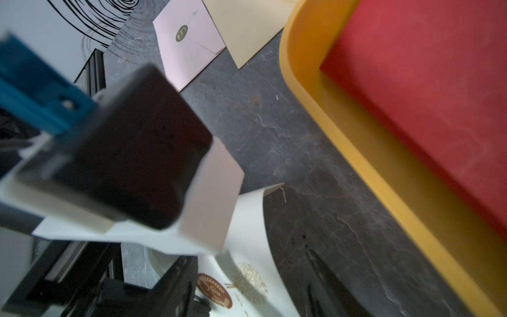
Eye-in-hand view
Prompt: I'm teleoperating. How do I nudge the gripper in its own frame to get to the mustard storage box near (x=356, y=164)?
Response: Right by 4.7cm, then up by 5.0cm, then forward by 0.7cm.

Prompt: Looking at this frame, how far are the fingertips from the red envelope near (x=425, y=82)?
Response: 13.5cm.

